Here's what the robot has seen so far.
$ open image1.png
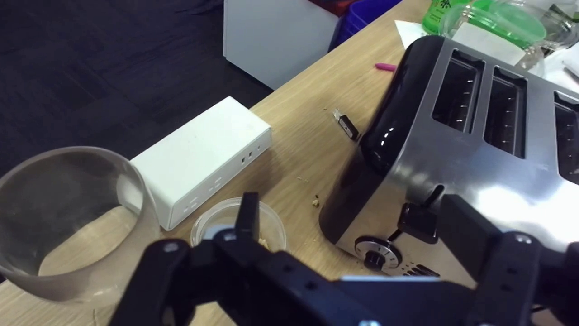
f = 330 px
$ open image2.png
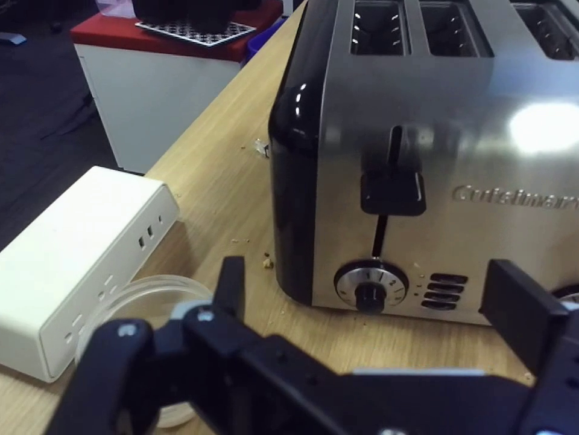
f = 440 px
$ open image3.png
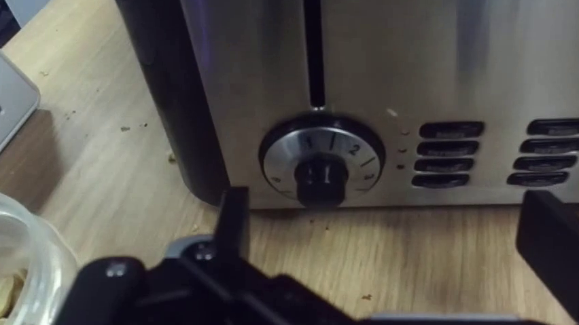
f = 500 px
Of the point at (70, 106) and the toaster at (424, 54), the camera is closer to the toaster at (424, 54).
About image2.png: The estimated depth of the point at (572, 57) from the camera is 29.0 centimeters.
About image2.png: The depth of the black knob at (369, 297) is 29.4 centimeters.
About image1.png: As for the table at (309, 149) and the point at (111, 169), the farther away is the table at (309, 149).
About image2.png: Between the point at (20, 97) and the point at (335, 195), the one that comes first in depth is the point at (335, 195).
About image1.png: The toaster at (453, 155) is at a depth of 28.3 centimeters.
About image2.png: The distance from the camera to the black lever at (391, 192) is 22.7 centimeters.
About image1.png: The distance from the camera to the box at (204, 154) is 38.5 centimeters.
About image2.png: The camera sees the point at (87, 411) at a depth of 8.2 centimeters.
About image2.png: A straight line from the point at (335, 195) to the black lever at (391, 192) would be 4.2 centimeters long.
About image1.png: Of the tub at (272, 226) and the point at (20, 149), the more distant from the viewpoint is the point at (20, 149).
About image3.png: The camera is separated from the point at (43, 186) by 26.8 centimeters.
